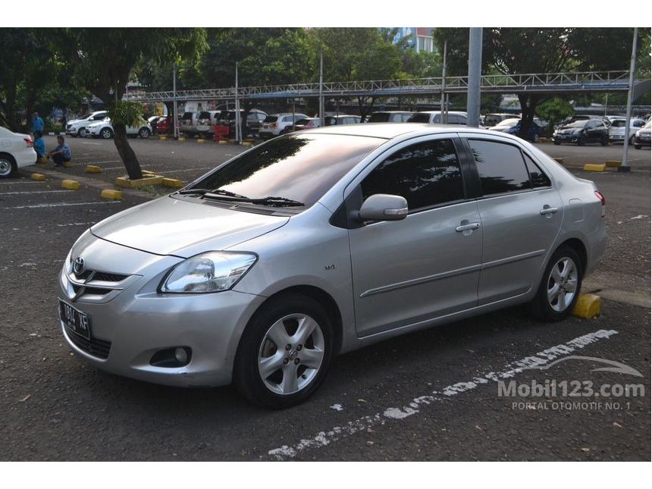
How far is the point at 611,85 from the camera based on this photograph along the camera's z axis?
850 inches

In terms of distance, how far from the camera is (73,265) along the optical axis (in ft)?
13.3

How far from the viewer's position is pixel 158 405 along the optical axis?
3914 millimetres

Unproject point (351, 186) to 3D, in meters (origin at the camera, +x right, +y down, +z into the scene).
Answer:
(0.16, -0.37, 4.23)

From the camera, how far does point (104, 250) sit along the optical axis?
12.9ft

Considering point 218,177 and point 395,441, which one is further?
point 218,177

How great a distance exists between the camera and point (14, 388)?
4102mm

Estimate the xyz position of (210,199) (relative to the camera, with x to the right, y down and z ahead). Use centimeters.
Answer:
(-80, -31, 464)

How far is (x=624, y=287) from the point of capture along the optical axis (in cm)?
677

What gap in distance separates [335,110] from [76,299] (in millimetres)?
48976

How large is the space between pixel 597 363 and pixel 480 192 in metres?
1.45

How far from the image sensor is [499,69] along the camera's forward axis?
28.2 m

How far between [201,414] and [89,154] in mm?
23239

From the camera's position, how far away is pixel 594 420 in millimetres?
3865

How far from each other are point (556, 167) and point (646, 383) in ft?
6.54

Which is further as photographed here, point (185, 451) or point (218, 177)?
point (218, 177)

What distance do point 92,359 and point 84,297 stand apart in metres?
0.35

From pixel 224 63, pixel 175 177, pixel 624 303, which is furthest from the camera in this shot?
pixel 224 63

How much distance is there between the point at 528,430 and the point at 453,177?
1.88 meters

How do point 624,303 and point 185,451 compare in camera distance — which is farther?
point 624,303

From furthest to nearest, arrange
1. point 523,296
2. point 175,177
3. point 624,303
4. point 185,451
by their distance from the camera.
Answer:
1. point 175,177
2. point 624,303
3. point 523,296
4. point 185,451

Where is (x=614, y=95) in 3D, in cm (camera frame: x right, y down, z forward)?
(2667, -1381, 6200)

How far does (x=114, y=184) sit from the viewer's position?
1516 centimetres
